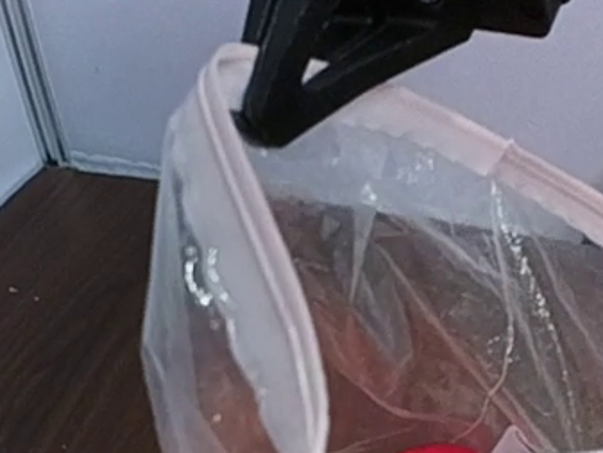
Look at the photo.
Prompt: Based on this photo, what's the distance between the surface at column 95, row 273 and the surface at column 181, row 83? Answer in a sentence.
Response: A string stretched from the surface at column 95, row 273 to the surface at column 181, row 83 would measure 25.3 cm.

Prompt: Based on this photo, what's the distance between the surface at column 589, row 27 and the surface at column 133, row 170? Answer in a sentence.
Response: A string stretched from the surface at column 589, row 27 to the surface at column 133, row 170 would measure 54.6 cm.

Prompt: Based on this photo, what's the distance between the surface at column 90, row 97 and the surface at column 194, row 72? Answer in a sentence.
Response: A string stretched from the surface at column 90, row 97 to the surface at column 194, row 72 would measure 16.6 cm.

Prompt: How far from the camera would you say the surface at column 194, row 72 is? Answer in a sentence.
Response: From the viewpoint of this photo, the surface at column 194, row 72 is 67.7 cm away.

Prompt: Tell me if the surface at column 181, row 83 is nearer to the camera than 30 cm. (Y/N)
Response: N

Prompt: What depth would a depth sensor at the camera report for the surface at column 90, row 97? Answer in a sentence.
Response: The surface at column 90, row 97 appears at a camera distance of 74.4 cm.

